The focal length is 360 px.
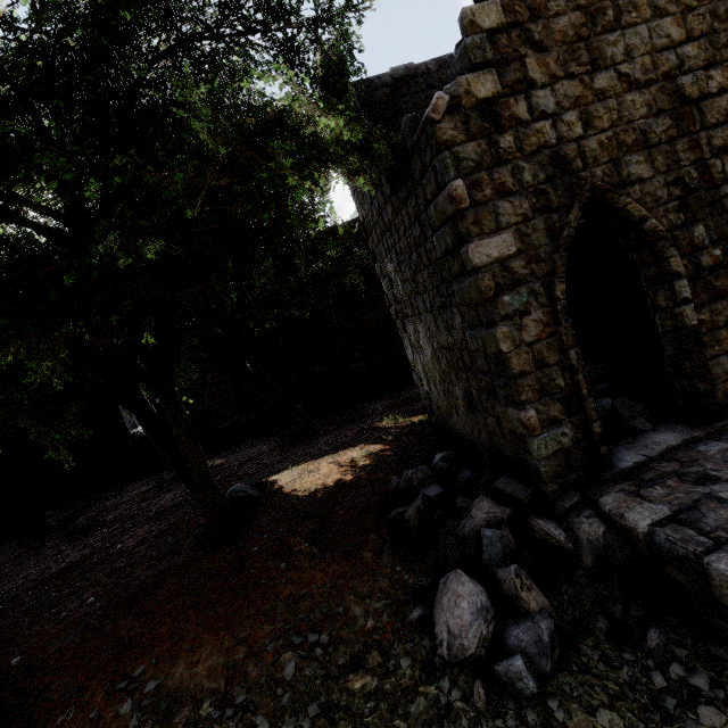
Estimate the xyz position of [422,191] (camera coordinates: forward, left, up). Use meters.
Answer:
(5.89, -0.95, 2.79)

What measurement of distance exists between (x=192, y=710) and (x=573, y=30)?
33.4 ft

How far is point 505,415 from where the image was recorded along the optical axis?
5785 millimetres

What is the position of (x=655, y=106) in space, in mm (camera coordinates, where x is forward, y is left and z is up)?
(5273, -4227, 3733)

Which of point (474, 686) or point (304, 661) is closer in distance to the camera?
point (474, 686)

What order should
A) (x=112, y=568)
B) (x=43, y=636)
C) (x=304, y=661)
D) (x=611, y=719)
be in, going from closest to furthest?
1. (x=611, y=719)
2. (x=304, y=661)
3. (x=43, y=636)
4. (x=112, y=568)

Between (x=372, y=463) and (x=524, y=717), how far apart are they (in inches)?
226

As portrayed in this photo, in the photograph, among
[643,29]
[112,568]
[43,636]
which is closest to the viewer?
[643,29]

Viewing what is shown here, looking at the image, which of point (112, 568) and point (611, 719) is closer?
point (611, 719)

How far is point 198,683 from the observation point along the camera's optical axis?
4.71 meters

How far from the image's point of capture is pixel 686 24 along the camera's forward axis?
5.26 m

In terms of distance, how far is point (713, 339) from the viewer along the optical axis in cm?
563

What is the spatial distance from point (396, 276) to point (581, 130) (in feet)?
15.4

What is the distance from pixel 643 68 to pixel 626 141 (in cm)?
104

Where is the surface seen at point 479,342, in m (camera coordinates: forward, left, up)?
(5.80, -1.84, 0.34)

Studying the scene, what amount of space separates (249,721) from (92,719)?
217 centimetres

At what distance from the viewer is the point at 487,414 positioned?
21.9 feet

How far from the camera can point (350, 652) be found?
467 centimetres

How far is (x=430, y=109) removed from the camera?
483 cm

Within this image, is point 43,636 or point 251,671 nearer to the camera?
point 251,671

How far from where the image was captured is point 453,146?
4922mm

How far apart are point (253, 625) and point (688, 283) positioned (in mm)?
8235

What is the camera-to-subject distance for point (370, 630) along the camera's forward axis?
4.88 metres
